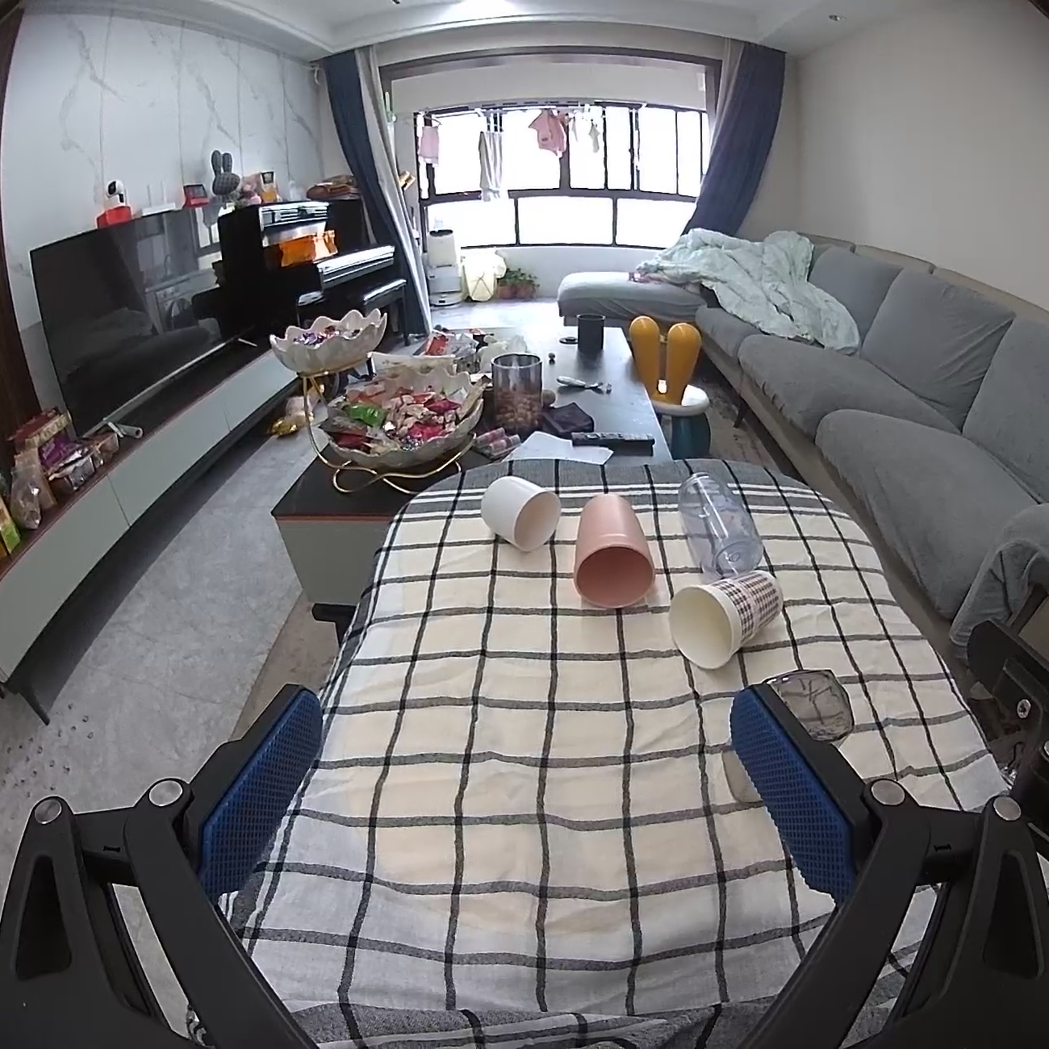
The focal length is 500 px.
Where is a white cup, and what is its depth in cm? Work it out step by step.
Pixel: (522, 511)
Opposite edges: (482, 498), (555, 528)
Size in pixels = √((555 − 482)² + (528 − 498)²) = 79 px
Actual size ≈ 8.6 cm
Depth = focal length × actual size ÷ size in pixels = 500 × 8.6 ÷ 79 = 54.4 cm
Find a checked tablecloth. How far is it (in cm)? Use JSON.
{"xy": [532, 767], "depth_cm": 34.1}
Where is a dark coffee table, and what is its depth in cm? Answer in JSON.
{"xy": [621, 384], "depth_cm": 122.3}
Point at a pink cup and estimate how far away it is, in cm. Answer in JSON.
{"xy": [611, 562], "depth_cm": 47.2}
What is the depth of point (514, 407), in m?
0.963
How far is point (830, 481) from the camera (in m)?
1.138
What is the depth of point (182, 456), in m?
1.444
